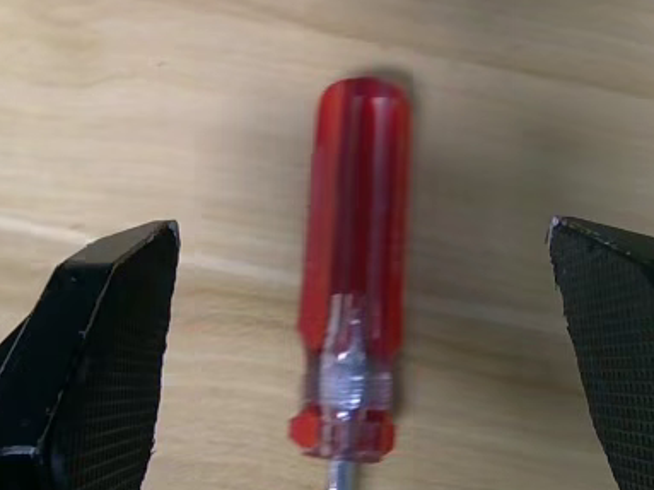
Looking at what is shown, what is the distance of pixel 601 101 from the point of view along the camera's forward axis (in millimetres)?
187

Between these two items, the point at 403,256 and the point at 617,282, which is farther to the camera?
the point at 403,256

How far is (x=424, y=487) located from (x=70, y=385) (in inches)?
4.72

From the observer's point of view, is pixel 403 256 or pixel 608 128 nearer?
pixel 403 256

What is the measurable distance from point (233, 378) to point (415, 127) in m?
0.081

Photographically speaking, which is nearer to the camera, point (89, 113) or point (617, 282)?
point (617, 282)

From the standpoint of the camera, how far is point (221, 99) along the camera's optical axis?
180 mm

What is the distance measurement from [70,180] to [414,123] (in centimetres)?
9.2

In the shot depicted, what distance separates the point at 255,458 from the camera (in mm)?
163

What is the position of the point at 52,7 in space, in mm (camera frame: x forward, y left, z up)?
(182, 78, 67)

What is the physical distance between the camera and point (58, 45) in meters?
0.179

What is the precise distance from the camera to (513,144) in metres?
0.183

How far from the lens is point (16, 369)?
65mm

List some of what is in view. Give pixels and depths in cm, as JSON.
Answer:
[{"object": "red-handled screwdriver", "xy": [349, 268], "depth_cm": 15.2}]

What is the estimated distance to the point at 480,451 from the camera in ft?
0.549

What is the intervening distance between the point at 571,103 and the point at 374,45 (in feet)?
0.188

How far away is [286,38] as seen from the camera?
0.185 meters

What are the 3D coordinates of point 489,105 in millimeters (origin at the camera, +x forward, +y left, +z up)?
(185, -45, 39)
